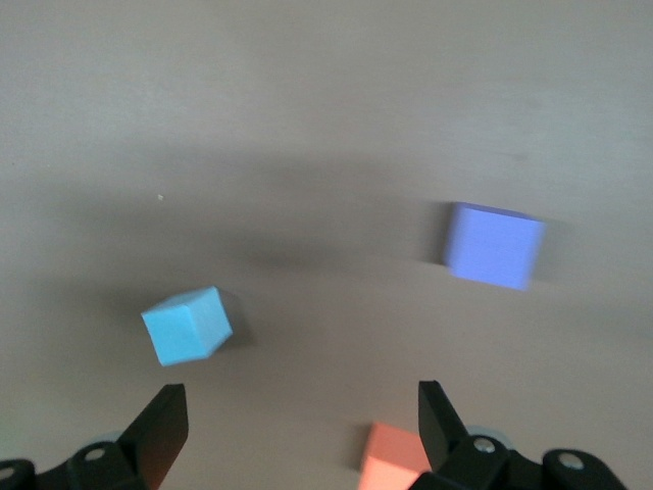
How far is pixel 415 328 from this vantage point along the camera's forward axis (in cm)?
42.0

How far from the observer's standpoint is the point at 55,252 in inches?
19.52

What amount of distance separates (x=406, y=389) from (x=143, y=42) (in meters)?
0.468

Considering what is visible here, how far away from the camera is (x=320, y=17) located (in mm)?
370

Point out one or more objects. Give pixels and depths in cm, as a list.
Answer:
- orange block (397, 459): 41.2 cm
- blue block (187, 326): 39.5 cm
- purple block (493, 245): 32.5 cm

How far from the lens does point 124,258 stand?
0.476m

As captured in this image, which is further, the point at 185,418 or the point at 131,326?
the point at 131,326

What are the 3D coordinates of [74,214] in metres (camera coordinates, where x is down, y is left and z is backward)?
(-0.039, 0.309, -0.477)

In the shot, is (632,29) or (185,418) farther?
(632,29)

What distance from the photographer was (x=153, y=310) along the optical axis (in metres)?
0.408

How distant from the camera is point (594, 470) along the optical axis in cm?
9.2

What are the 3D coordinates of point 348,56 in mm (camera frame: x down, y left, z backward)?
(-180, -18, -373)

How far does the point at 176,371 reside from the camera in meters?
0.499

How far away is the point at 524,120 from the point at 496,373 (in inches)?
9.98

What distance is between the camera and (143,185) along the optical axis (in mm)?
449

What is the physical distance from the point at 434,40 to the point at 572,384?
364mm

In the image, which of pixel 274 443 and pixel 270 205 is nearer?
pixel 270 205

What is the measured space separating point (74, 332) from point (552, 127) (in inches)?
23.79
